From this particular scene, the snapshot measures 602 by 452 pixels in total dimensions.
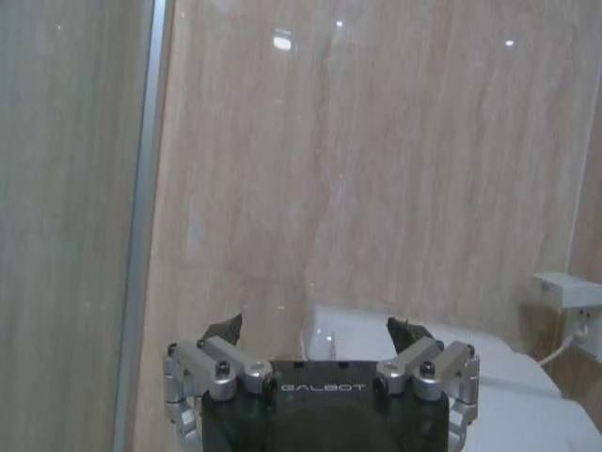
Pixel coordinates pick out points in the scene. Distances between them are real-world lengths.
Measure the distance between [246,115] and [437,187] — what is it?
480mm

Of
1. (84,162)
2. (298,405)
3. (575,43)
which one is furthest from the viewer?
(575,43)

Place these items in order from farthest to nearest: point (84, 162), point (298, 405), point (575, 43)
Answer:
1. point (575, 43)
2. point (84, 162)
3. point (298, 405)

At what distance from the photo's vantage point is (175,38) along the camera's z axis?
675 mm

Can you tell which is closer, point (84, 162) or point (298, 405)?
point (298, 405)

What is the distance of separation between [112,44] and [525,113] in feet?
3.199

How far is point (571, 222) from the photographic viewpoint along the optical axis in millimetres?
774

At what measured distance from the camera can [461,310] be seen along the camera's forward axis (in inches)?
30.14

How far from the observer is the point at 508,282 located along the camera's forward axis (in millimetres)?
775

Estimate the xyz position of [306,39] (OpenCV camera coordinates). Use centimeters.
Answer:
(0.8, -33.8, 70.8)

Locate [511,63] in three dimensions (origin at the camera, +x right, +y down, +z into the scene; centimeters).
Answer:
(52.8, -32.1, 76.0)

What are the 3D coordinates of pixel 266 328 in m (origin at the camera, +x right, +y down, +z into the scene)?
(-0.082, 0.163, 0.690)

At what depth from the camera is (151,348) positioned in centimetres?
65.8

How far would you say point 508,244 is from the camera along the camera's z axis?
2.524ft

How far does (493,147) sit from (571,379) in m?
0.468

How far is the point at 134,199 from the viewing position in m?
0.641

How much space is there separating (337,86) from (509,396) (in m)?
0.562

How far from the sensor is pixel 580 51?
773 mm

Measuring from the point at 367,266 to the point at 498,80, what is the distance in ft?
1.598

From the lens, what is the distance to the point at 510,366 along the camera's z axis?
1.676 ft

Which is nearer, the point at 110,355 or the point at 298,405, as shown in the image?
the point at 298,405

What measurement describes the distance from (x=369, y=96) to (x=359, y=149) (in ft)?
0.320

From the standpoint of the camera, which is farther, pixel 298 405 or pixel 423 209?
pixel 423 209
